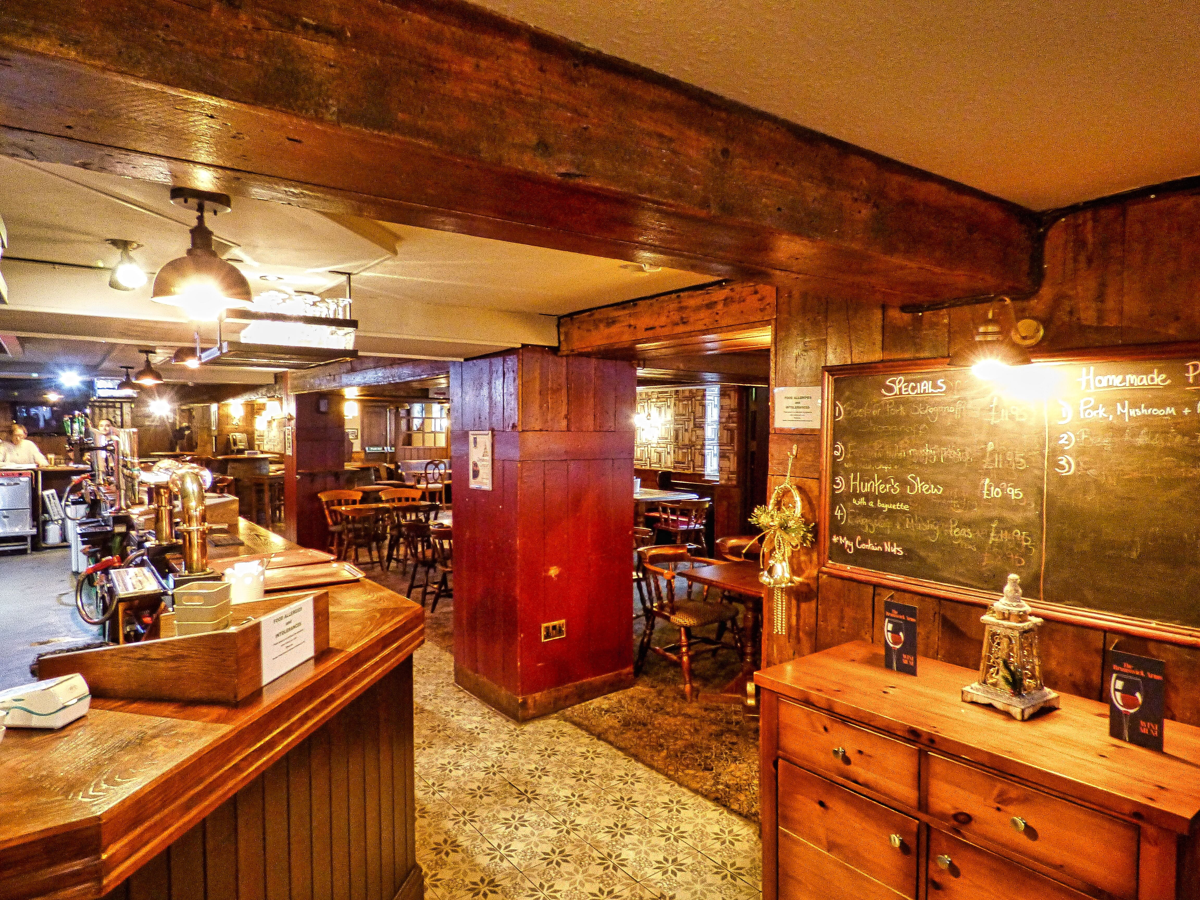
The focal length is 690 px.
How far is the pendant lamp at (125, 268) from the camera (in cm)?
215.0
